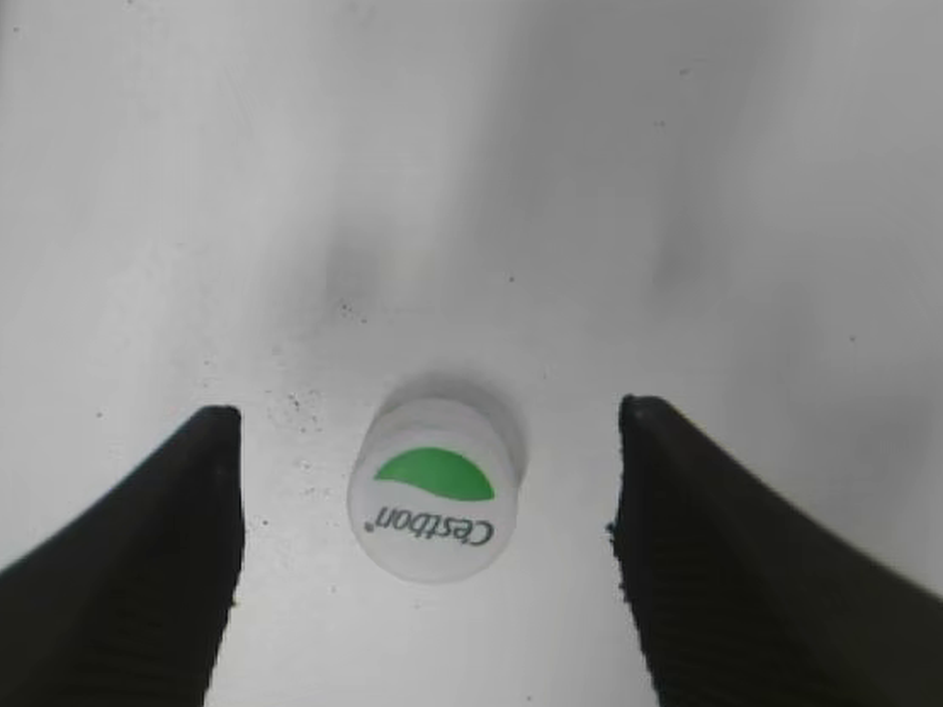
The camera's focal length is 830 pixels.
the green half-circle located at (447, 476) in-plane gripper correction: Right 0.3 cm, down 1.7 cm.
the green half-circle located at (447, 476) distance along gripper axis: 2.0 cm.
